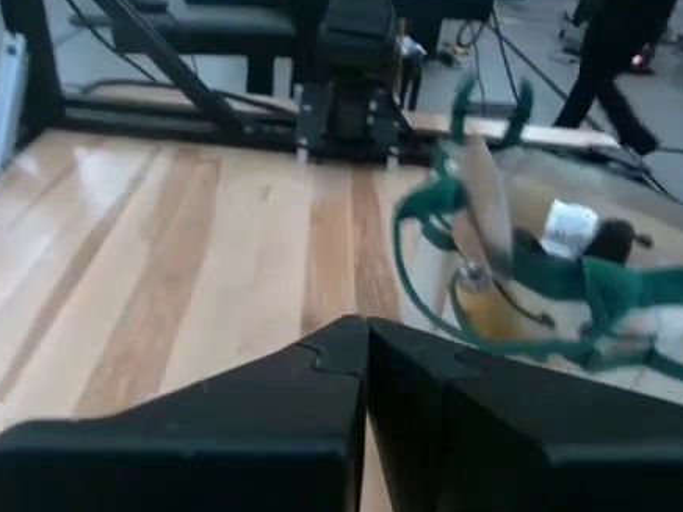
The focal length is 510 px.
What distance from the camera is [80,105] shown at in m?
0.610

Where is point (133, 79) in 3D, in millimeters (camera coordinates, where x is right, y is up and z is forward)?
(-298, 254, 711)

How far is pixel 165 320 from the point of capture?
370mm

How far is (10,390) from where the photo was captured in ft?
1.003

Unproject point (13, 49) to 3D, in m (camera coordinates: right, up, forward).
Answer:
(-0.352, 0.222, 0.522)

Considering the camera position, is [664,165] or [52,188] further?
[664,165]

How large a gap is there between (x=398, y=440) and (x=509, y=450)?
0.034 meters

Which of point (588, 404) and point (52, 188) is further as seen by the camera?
point (52, 188)

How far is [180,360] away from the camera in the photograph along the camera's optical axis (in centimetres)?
34.3

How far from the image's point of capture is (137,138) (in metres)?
0.592

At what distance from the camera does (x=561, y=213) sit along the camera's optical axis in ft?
0.947

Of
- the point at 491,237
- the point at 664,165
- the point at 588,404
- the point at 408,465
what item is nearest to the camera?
the point at 588,404

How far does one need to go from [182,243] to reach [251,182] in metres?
0.129

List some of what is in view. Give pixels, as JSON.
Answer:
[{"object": "person", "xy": [622, 32]}]

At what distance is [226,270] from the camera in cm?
42.4

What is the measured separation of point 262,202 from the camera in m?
0.514

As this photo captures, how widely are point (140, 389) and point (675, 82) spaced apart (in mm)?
5061

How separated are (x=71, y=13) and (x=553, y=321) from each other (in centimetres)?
62.6
